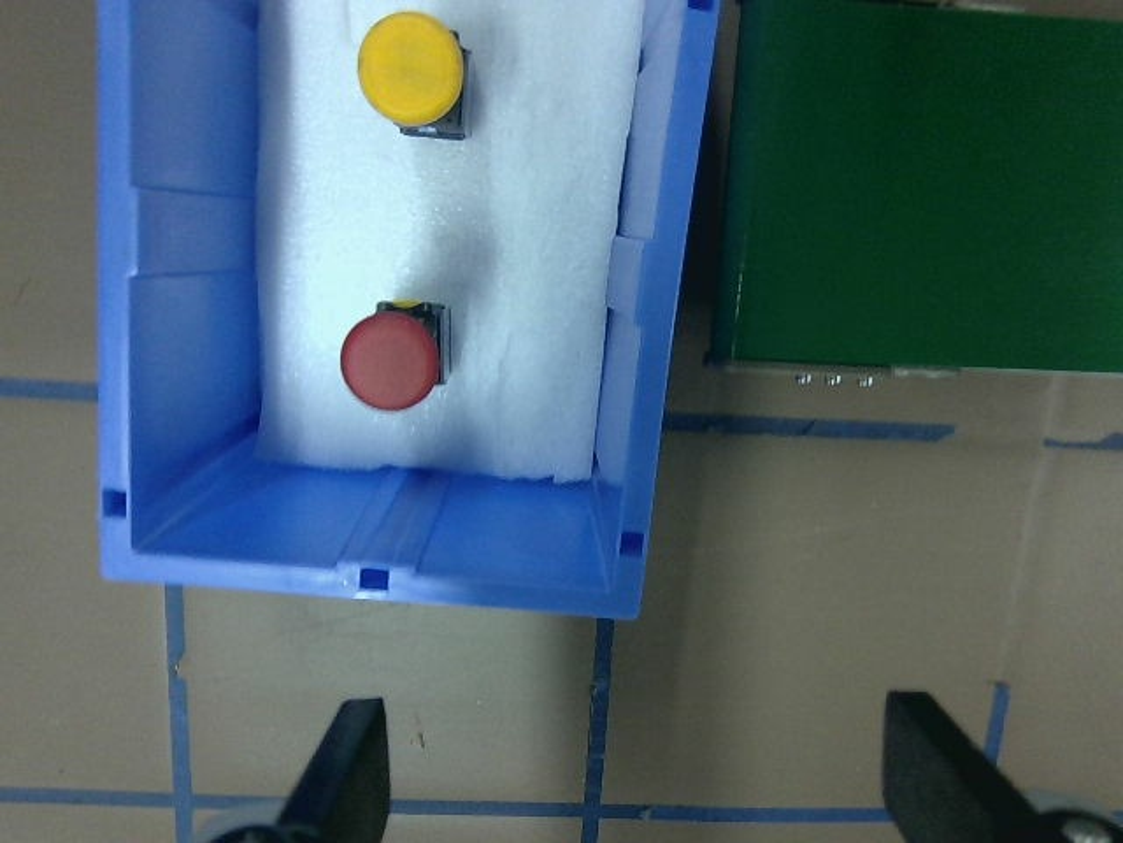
(1) I'm wondering whether the red button is less wide than 2cm.
Solution: no
